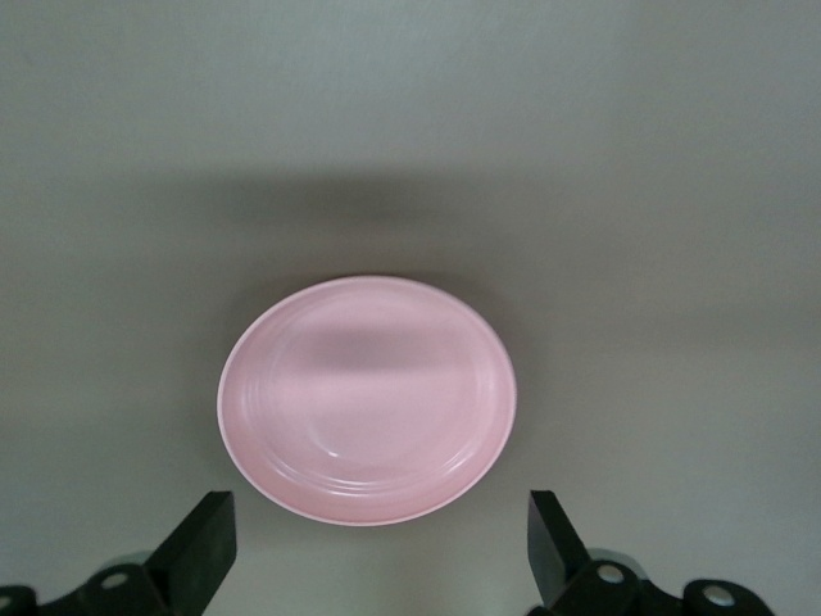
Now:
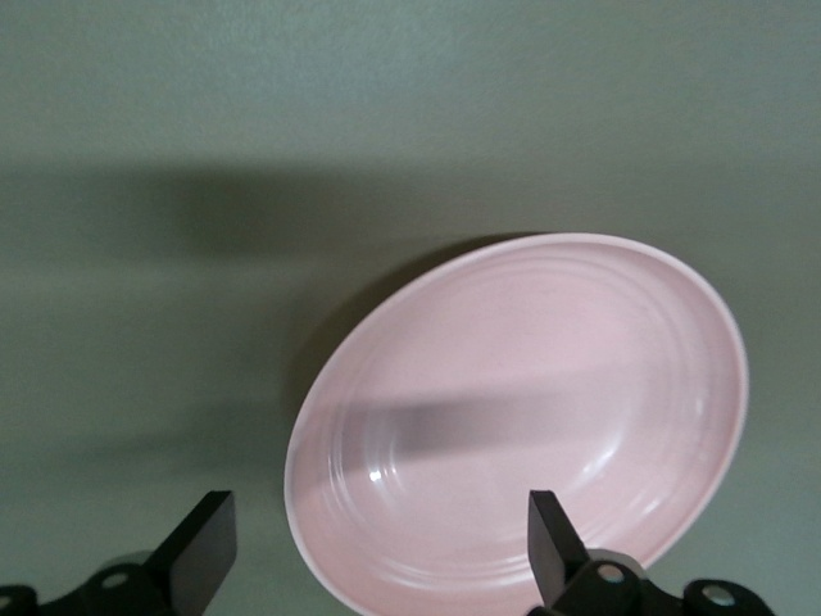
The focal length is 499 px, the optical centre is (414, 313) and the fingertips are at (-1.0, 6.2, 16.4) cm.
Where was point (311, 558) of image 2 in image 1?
[229, 443]
